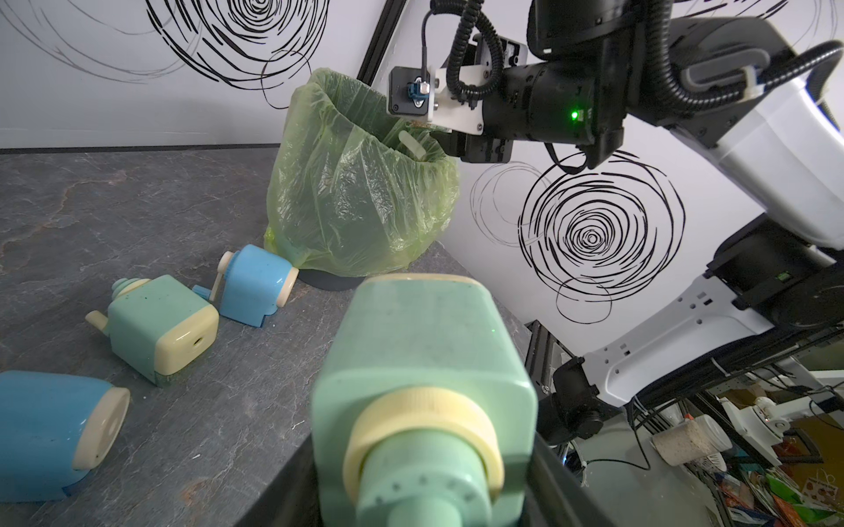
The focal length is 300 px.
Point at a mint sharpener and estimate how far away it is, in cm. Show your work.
Position in the image: (424, 356)
Opposite edges: (310, 400), (537, 400)
Span in the image = 537 - 310 = 227 px
Physical span ≈ 5.3 cm
Depth = focal length · physical span / span in the image = 300 · 5.3 / 227 = 7.0 cm
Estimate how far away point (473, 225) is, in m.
0.778
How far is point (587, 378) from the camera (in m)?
0.446
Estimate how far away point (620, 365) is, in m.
0.416
